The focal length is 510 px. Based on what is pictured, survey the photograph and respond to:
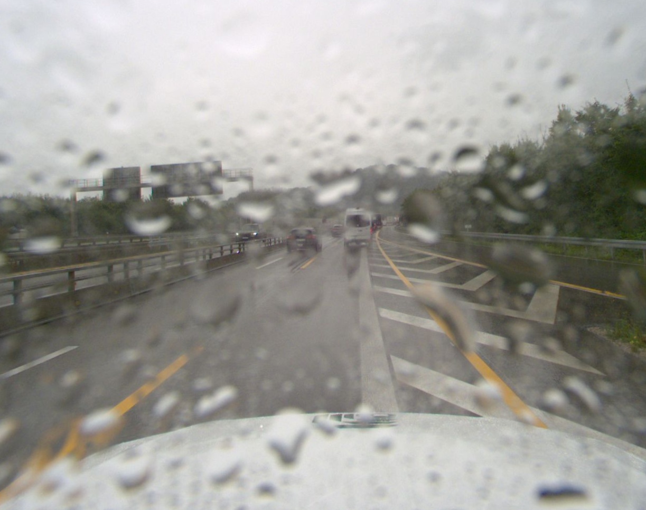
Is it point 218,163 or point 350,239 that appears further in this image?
point 218,163

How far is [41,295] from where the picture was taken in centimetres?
849

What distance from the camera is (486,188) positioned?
148ft

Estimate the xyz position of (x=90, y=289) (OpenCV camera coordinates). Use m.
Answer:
(-4.41, 0.62, 10.09)

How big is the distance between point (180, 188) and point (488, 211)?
39138mm

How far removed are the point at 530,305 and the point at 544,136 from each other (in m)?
27.8

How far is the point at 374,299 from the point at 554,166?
2451 centimetres

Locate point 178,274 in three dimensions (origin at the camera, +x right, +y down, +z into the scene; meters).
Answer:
(-4.11, 0.53, 15.01)

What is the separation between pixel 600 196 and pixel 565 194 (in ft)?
19.8

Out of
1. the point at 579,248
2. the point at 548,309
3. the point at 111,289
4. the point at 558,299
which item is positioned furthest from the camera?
the point at 579,248

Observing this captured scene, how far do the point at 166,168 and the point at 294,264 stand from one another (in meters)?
43.5

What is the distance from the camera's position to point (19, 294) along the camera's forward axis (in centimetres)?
803

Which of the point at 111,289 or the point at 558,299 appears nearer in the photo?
the point at 558,299

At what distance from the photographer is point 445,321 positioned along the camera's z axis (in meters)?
7.92

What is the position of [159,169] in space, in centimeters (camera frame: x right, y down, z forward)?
(-2082, -1093, 6628)

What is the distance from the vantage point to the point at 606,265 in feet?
68.1

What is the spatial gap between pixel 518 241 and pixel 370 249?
30.9 feet

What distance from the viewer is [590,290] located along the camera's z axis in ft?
36.4

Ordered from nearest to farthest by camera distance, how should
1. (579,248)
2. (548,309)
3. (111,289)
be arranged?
1. (548,309)
2. (111,289)
3. (579,248)

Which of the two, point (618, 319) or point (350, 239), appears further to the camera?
point (350, 239)

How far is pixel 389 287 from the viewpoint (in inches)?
487

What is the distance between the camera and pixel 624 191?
2469 centimetres

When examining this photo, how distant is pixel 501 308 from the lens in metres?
9.08
